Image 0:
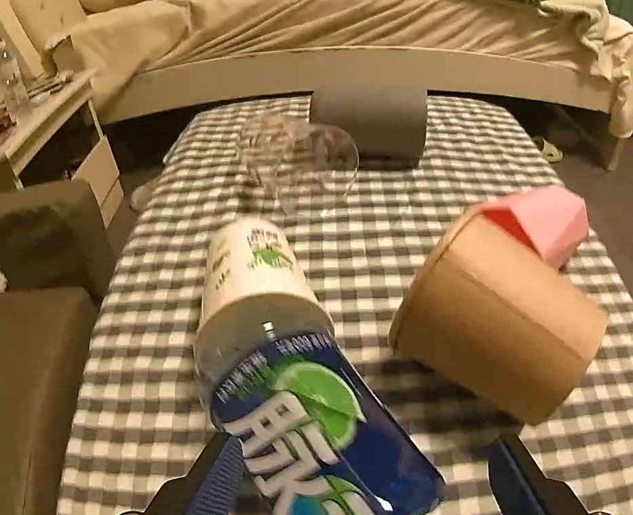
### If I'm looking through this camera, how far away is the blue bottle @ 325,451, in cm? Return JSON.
{"result_cm": 13.3}

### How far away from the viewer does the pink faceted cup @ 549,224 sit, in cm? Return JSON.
{"result_cm": 23.0}

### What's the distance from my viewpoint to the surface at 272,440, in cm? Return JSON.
{"result_cm": 14.1}

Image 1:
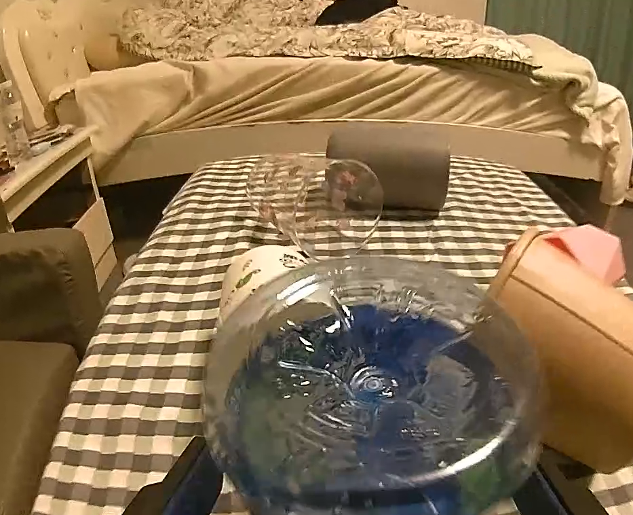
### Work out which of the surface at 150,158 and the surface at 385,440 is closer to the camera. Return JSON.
{"result": "surface at 385,440"}

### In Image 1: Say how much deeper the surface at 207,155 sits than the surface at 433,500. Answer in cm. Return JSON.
{"result_cm": 114.6}

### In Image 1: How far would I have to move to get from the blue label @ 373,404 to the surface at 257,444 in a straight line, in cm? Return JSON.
{"result_cm": 2.3}

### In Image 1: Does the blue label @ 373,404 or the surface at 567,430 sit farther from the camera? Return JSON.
{"result": "surface at 567,430"}

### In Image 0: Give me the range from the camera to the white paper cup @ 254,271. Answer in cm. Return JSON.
{"result_cm": 20.0}

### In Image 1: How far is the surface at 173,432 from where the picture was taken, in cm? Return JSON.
{"result_cm": 17.8}

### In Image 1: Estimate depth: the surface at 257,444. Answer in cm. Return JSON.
{"result_cm": 7.0}

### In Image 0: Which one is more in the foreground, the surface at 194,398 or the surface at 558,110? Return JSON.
{"result": "surface at 194,398"}

